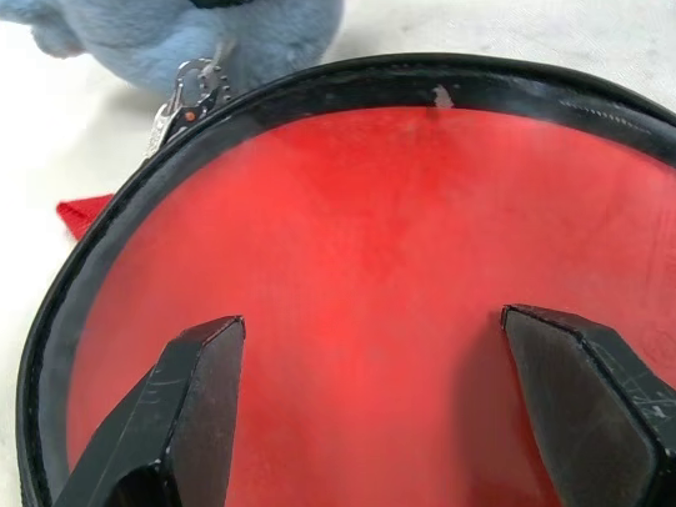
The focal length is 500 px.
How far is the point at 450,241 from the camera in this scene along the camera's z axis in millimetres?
123

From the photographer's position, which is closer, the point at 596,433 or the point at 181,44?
the point at 596,433

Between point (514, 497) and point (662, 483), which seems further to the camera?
point (514, 497)

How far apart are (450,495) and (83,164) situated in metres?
0.155

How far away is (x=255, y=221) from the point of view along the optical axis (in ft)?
0.432

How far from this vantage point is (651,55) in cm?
15.4

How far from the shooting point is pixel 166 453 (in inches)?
2.37

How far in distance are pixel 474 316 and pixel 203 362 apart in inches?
2.51

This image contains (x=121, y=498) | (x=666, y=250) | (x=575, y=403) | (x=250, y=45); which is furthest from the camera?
(x=250, y=45)

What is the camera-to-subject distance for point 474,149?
0.134 metres

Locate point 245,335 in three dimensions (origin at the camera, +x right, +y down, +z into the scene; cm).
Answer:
(-2.2, 1.9, 11.5)

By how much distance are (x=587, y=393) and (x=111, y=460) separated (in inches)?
2.69

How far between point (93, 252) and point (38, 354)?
2.9cm

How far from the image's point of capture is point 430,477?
9.7 cm

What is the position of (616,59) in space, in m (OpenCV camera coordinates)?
(0.087, -0.061, 0.156)

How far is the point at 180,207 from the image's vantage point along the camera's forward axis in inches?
5.27

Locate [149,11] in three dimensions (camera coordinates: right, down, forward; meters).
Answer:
(-0.053, -0.068, 0.139)

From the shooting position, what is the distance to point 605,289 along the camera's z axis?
0.113 m

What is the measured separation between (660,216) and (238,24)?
12.6cm

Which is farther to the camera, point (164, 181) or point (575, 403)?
point (164, 181)

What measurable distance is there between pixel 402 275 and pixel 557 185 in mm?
47

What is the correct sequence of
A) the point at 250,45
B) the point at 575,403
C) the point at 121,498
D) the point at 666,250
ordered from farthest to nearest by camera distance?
the point at 250,45
the point at 666,250
the point at 575,403
the point at 121,498

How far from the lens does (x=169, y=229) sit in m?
0.131
